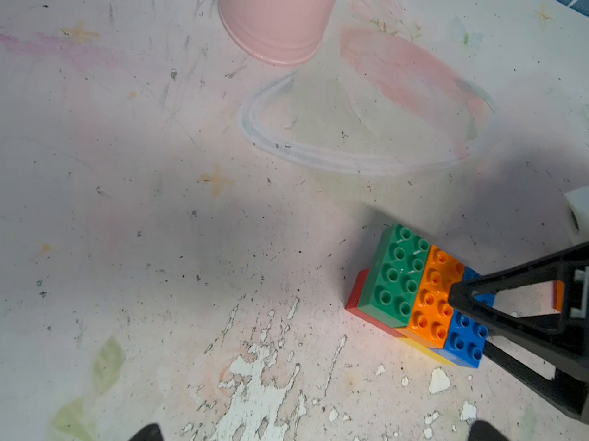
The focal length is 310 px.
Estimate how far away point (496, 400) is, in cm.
26.7
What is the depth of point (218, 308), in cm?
21.8
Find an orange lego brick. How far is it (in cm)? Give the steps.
Pixel: (444, 271)
Edge pixels: (419, 342), (453, 257)
Span in the image = sqrt((453 - 419)^2 + (342 - 257)^2) = 92 px
True span: about 6.0 cm
Depth = focal length * true span / span in the image = 310 * 6.0 / 92 = 20.2 cm
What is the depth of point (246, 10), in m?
0.233
